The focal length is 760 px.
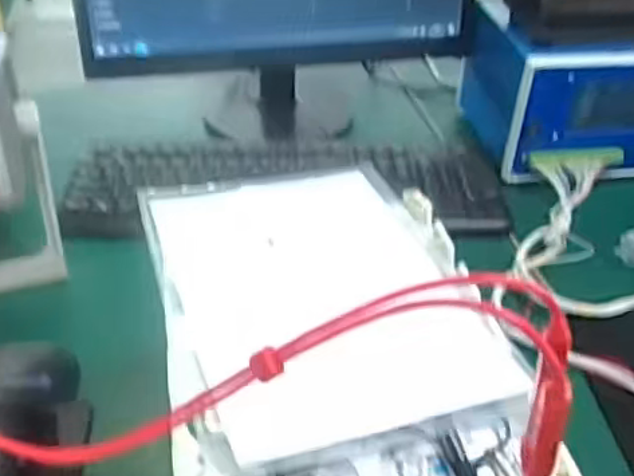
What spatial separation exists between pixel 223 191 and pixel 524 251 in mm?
314

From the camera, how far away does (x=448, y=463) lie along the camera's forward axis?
35.4 centimetres

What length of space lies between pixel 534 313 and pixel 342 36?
1.255 ft

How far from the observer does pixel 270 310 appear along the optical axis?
1.359ft

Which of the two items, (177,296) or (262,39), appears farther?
(262,39)

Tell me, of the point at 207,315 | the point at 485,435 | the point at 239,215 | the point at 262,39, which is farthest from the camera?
the point at 262,39

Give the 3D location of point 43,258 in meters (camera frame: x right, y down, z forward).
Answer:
(-0.238, 0.017, 0.647)

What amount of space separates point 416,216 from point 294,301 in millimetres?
121

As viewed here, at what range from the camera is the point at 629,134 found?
0.775 m

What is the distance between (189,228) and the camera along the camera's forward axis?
46.2 centimetres

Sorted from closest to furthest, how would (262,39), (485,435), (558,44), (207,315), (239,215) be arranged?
1. (485,435)
2. (207,315)
3. (239,215)
4. (558,44)
5. (262,39)

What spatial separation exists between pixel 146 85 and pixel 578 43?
0.522 m

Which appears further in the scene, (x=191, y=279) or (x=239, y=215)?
(x=239, y=215)

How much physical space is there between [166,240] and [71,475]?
16.4 centimetres

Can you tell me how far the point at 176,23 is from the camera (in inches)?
31.33

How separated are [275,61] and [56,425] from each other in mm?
496

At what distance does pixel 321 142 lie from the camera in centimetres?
82.2

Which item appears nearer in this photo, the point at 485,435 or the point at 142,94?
the point at 485,435

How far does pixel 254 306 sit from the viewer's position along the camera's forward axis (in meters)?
0.416

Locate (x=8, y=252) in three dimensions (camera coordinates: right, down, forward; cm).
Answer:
(-26.5, 1.3, 63.8)

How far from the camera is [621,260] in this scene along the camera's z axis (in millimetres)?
696

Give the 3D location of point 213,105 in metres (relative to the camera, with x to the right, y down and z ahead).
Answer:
(-0.131, -0.168, 0.944)

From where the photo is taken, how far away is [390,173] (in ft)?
2.567
